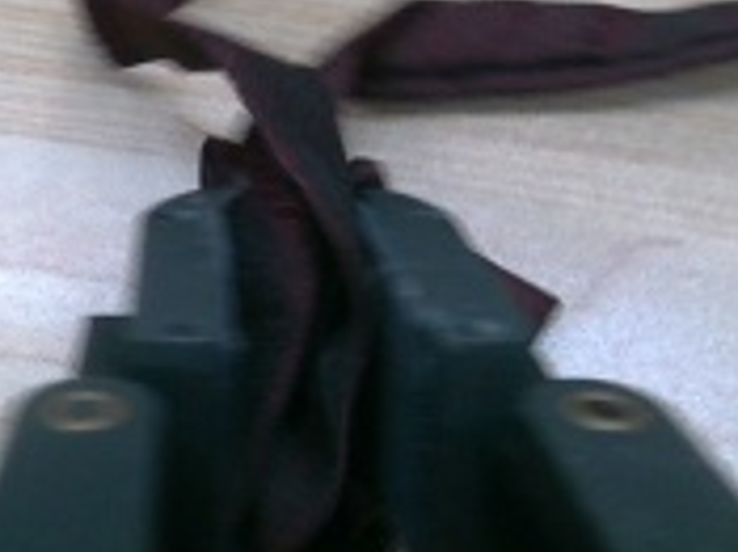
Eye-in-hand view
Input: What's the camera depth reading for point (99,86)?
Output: ~12.5 cm
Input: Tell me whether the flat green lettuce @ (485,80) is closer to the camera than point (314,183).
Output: not in the image
